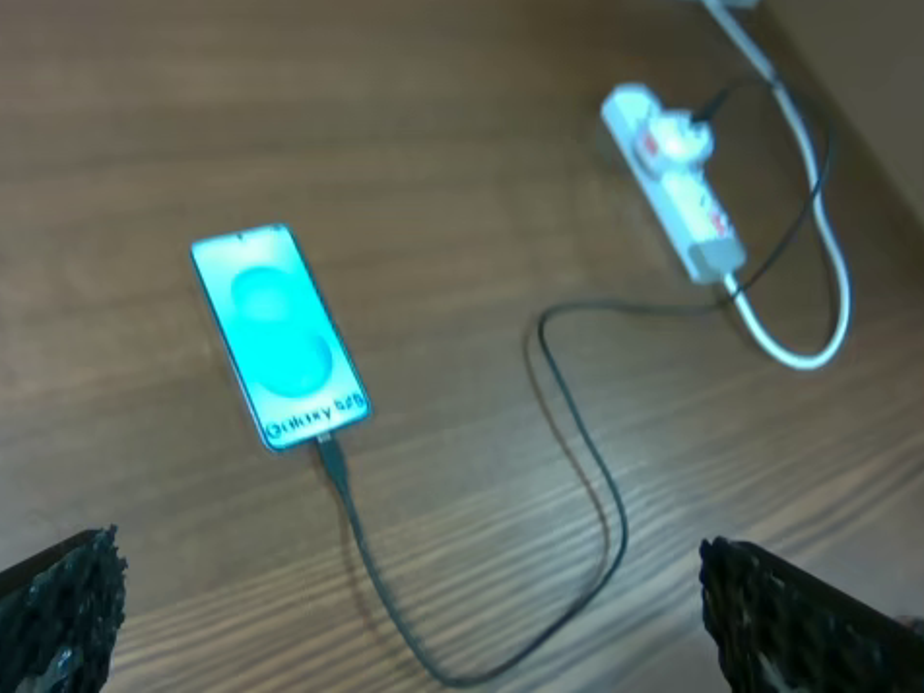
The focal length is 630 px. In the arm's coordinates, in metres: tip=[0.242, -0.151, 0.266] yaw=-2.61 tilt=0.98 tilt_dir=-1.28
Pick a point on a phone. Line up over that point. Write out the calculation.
Phone: pixel (305, 398)
Where the gripper would land: (243, 637)
Offset right in the image: about 0.018 m
Offset up in the image: about 0.133 m
Image right, in the arm's axes = (cos(yaw), sin(yaw)) = (cos(-2.61), sin(-2.61)) = (-0.862, -0.507)
Image up, in the arm's axes = (-sin(yaw), cos(yaw)) = (0.507, -0.862)
Move = offset right * image right + offset up * image up = 0.018 * (-0.862, -0.507) + 0.133 * (0.507, -0.862) = (0.052, -0.124) m
New position = tip + move = (0.242, -0.151) + (0.052, -0.124) = (0.294, -0.275) m
Distance to move = sqrt(0.052^2 + (-0.124)^2) = 0.134 m
Lined up already (within 0.02 m)? 0.134 >= 0.02, so no
